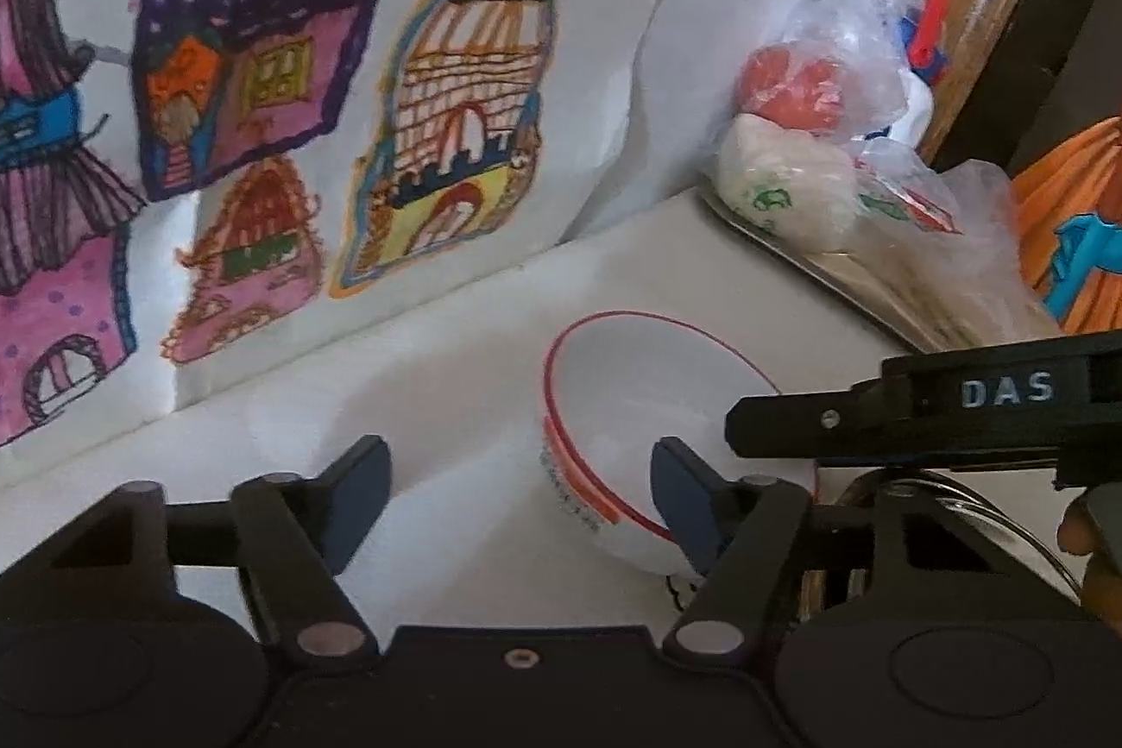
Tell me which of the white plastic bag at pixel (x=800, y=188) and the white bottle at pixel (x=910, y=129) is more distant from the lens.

the white bottle

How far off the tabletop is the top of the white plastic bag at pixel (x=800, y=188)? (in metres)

~0.066 m

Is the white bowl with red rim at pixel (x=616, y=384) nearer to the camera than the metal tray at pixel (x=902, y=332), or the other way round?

the white bowl with red rim

